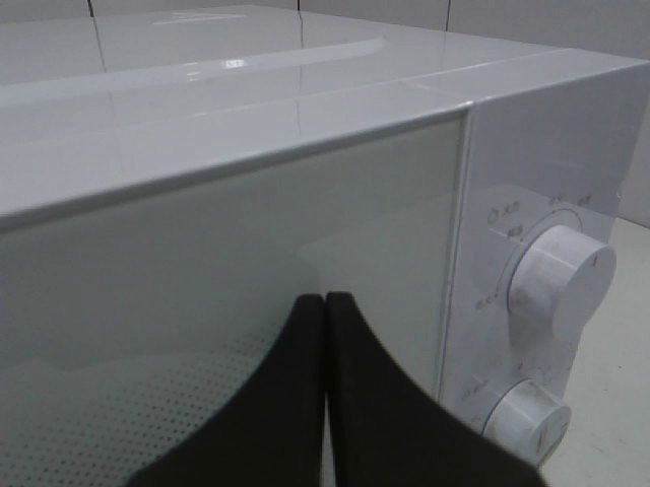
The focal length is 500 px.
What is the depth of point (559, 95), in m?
0.15
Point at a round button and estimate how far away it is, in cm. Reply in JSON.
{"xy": [529, 420], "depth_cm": 19.3}
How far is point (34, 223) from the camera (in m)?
0.08
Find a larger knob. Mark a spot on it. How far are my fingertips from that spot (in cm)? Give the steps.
Where the fingertips would meet: at (323, 352), depth ~ 12.1 cm
Larger knob: at (563, 274), depth ~ 15.9 cm
Ahead = object depth - fingertip depth = 15.9 - 12.1 = 3.8 cm
Right of the fingertips ~ 7.5 cm
Down from the fingertips ~ -1.5 cm
Distance = sqrt(ahead**2 + right**2 + down**2) = sqrt(3.8**2 + 7.5**2 + (-1.5)**2) = 8.5 cm
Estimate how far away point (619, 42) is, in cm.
52.3
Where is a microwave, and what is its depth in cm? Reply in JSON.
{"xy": [210, 166], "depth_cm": 9.4}
